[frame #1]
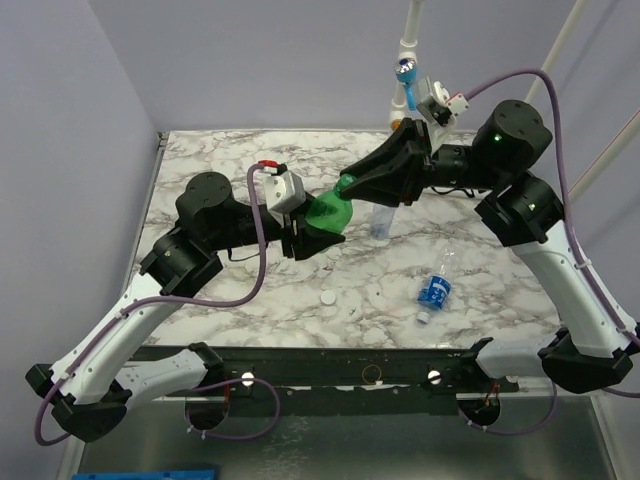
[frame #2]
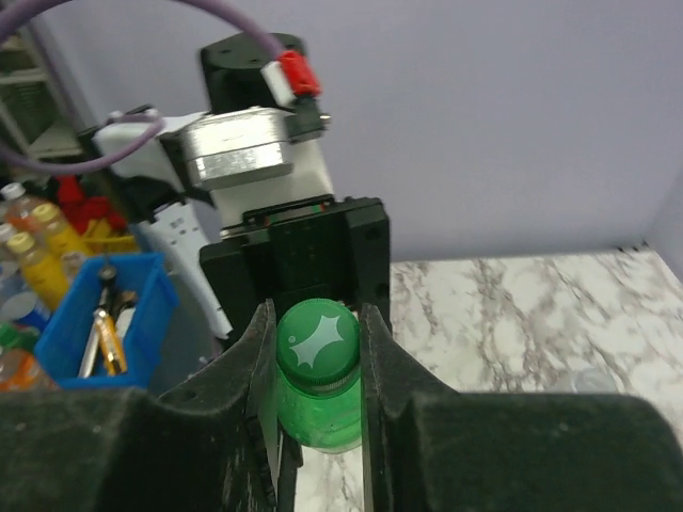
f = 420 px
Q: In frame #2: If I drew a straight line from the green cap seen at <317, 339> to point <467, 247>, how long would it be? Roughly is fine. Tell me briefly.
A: The distance is about 82 cm.
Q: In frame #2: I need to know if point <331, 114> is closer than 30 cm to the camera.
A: no
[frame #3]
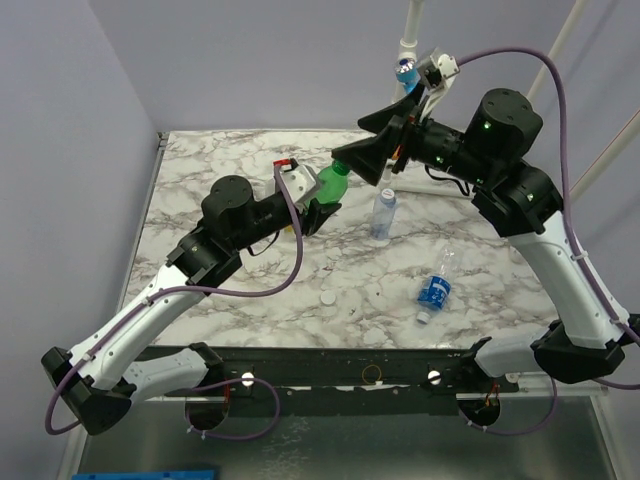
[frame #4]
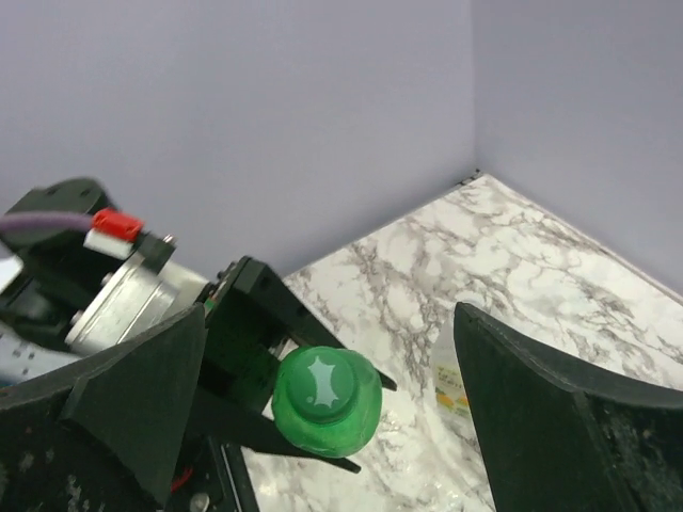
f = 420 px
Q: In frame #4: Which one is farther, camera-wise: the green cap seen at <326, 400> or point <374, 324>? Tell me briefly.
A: The farther one is point <374, 324>.
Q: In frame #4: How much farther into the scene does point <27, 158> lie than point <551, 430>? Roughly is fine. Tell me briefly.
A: That's about 50 cm.
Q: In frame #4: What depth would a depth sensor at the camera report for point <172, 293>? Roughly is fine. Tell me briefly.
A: Maybe 18 cm.
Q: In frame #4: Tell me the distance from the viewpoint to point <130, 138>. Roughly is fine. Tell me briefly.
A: I'd estimate 62 cm.
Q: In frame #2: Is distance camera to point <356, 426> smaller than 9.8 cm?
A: no
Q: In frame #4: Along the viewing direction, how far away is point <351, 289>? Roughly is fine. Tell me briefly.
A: It's roughly 82 cm from the lens.
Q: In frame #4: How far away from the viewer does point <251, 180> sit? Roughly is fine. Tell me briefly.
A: Looks like 76 cm.
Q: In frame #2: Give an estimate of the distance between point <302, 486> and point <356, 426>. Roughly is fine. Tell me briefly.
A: I get 51 cm.
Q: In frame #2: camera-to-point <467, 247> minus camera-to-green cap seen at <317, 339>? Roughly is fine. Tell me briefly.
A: 77 cm more distance.
